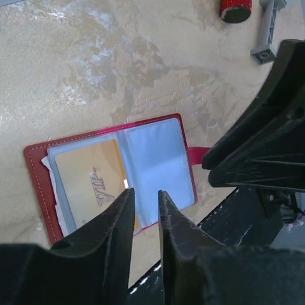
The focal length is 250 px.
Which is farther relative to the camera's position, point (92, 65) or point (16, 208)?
point (92, 65)

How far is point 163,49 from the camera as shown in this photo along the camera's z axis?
0.881 feet

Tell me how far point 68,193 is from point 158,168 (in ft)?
0.294

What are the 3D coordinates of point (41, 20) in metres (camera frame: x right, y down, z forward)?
(-0.085, -0.101, 0.190)

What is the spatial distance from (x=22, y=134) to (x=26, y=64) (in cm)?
5.2

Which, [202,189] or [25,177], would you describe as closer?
[25,177]

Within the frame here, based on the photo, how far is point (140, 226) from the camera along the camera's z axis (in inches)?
9.10

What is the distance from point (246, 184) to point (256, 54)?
27.9cm

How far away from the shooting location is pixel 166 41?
10.73 inches

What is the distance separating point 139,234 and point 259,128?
14.7 cm

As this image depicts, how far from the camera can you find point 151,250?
0.249 meters

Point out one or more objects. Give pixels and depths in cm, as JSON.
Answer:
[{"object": "gold-orange credit card", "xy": [88, 184], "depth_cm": 19.9}]

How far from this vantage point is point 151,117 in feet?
0.836

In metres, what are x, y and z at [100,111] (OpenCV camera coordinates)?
(-0.045, -0.036, 0.219)

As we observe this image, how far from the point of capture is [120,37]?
23.5cm

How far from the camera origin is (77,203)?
19.3 cm

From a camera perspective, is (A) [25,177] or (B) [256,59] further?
(B) [256,59]

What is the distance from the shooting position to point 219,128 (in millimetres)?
327
